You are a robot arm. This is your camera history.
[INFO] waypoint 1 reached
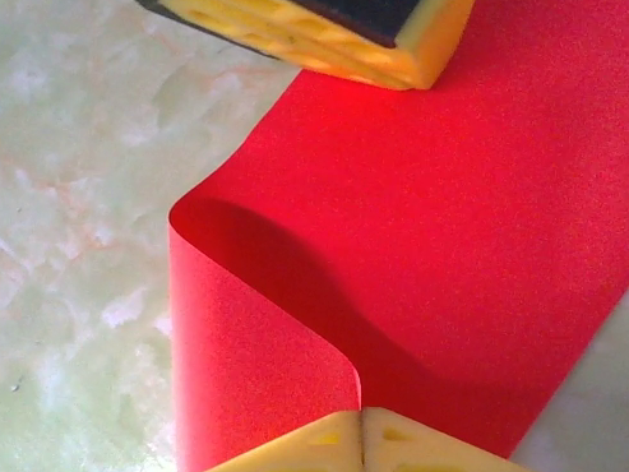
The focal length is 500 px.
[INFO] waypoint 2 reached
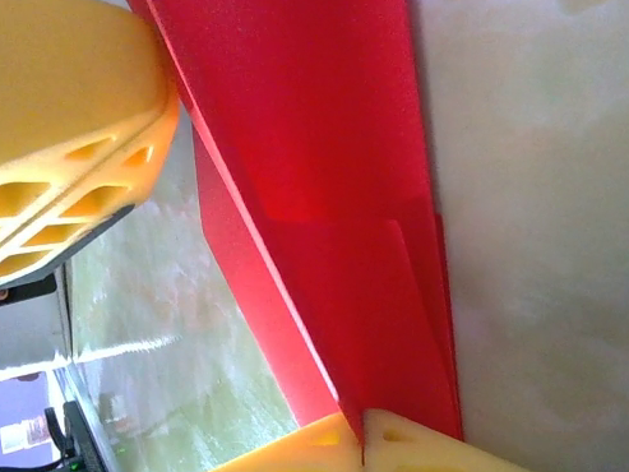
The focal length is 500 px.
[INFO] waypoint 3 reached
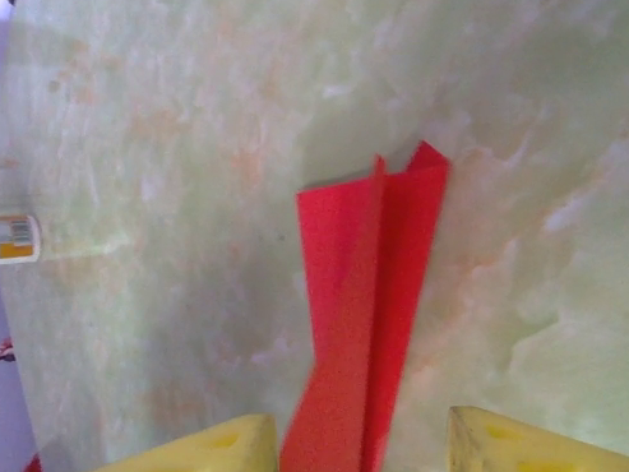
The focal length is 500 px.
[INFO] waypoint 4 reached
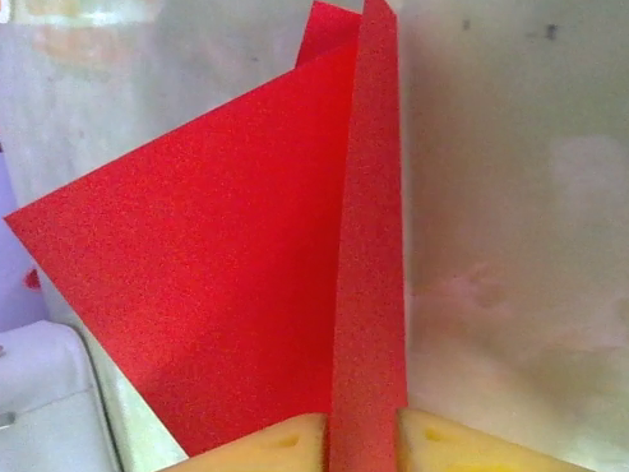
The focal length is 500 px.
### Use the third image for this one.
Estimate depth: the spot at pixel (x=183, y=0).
Somewhere near 29.2 centimetres.

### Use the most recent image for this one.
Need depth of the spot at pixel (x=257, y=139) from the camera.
About 10.0 centimetres from the camera.

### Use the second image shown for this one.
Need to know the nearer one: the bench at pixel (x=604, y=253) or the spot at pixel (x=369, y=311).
The bench at pixel (x=604, y=253) is closer to the camera.

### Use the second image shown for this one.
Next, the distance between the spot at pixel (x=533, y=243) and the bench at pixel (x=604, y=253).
Straight line: 1.0 centimetres.

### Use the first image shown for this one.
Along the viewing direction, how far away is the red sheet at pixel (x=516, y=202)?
About 10.8 centimetres.

